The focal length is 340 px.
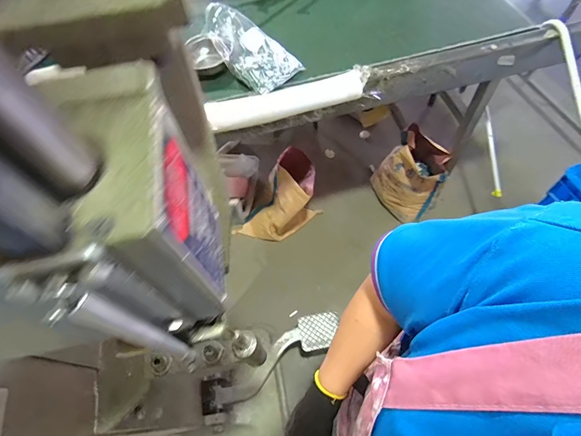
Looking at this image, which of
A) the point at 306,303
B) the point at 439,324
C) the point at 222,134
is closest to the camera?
the point at 439,324

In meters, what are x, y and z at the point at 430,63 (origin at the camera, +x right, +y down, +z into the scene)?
(0.392, -0.432, 0.953)

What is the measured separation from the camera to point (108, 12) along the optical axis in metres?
0.170

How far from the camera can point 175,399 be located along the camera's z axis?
115.1cm

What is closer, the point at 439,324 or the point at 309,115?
the point at 439,324

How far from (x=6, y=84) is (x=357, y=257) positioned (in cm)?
152.2

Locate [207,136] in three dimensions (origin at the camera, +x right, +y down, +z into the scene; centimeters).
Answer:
(-6.7, -6.6, 27.4)

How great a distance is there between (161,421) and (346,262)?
0.938m

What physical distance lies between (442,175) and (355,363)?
1102 millimetres

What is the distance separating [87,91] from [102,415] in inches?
21.67

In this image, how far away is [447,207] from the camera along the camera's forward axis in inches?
68.83

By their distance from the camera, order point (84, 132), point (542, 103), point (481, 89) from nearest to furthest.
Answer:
point (84, 132), point (481, 89), point (542, 103)

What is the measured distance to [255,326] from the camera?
142.0 centimetres

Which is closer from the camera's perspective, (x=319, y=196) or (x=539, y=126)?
(x=319, y=196)

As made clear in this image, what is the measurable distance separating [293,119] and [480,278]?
0.809 m

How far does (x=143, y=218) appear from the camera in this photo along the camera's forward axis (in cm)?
12.9

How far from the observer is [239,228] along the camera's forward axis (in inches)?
67.24

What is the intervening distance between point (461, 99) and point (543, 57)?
27.6cm

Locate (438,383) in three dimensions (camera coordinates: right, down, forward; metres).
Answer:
(0.097, 0.108, 0.222)

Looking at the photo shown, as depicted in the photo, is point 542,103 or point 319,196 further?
point 542,103

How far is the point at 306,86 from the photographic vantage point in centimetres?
91.2

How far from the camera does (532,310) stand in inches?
7.19

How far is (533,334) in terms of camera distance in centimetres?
18.4
